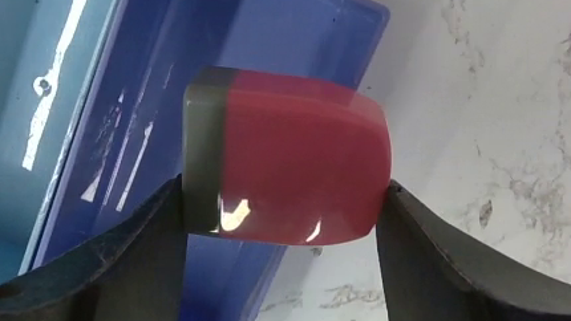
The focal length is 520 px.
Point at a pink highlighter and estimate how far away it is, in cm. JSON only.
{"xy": [287, 157], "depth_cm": 13.0}
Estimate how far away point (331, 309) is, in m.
0.253
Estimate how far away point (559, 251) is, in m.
0.247
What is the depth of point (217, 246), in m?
0.242
